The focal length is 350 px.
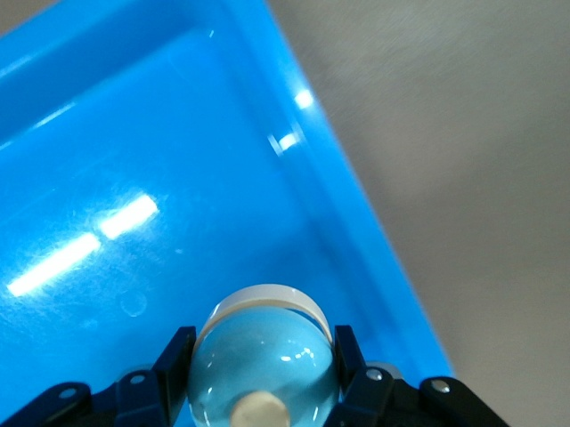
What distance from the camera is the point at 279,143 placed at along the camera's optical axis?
17.8 cm

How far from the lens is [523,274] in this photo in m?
0.193

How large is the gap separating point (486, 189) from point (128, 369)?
0.737 ft

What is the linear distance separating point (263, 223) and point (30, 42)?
12.8cm

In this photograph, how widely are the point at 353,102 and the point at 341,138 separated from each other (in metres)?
0.019

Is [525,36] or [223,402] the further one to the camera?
[525,36]

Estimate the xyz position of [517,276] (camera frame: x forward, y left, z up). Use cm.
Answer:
(19.3, -13.0, -3.5)

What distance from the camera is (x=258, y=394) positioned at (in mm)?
110

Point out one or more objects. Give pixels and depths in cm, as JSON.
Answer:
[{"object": "blue bell", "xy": [264, 371], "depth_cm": 11.2}]

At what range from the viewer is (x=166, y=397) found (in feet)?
0.379

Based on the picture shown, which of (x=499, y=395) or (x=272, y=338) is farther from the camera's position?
(x=499, y=395)

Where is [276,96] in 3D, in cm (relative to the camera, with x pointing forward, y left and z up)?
(14.8, 0.5, 5.1)

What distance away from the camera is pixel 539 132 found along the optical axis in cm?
18.1

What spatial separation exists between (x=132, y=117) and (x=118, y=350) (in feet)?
0.433

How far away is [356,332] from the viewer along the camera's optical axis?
0.193m

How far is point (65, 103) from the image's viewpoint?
0.174 m

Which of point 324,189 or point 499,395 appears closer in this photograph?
point 324,189

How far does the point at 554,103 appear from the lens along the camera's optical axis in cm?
17.9
